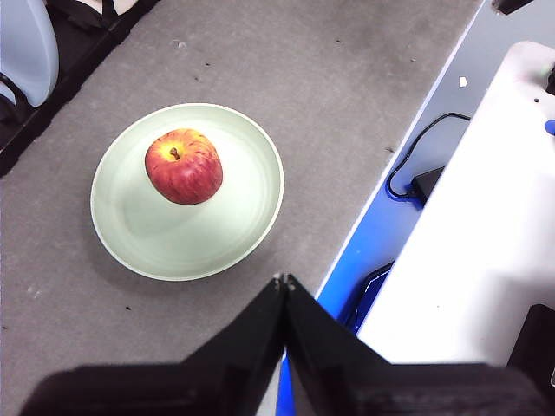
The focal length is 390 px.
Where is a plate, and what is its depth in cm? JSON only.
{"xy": [233, 226], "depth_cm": 41.4}
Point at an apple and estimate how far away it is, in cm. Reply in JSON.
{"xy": [184, 165], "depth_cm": 37.3}
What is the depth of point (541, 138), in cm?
42.9
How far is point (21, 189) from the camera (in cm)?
44.8
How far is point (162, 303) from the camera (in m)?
0.40
